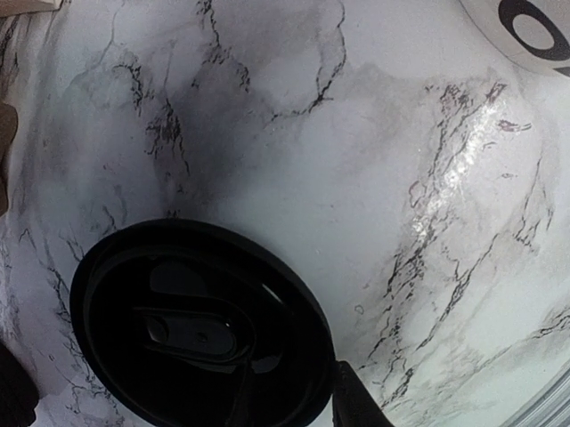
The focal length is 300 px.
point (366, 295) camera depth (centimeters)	9.1
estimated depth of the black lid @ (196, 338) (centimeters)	9.7
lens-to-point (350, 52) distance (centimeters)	7.1
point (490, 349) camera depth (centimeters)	8.9
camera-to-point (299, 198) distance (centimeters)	8.5
